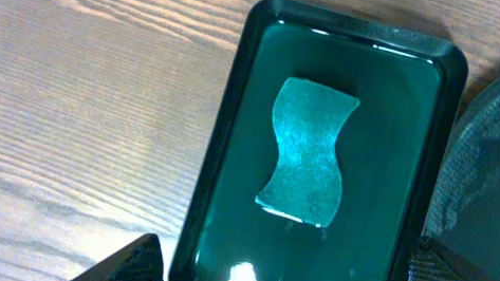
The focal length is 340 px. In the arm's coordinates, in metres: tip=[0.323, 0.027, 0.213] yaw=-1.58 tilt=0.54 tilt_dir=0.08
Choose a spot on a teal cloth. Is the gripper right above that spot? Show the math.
Teal cloth: at (299, 195)
Where the gripper would land: (297, 192)
Gap right in the image: about 0.002 m
Gap up in the image: about -0.003 m
Image right, in the arm's axes = (cos(yaw), sin(yaw)) = (cos(-1.58), sin(-1.58)) = (-0.009, -1.000)
Image up, in the arm's axes = (-sin(yaw), cos(yaw)) = (1.000, -0.009)
Move = gap right * image right + gap up * image up = 0.002 * (-0.009, -1.000) + (-0.003) * (1.000, -0.009) = (-0.003, -0.002) m
Target = tip + move = (0.323, 0.027) + (-0.003, -0.002) = (0.320, 0.025) m
Distance to move = sqrt((-0.003)^2 + (-0.002)^2) = 0.004 m
Lined up (within 0.02 m)? 0.004 < 0.02, so yes
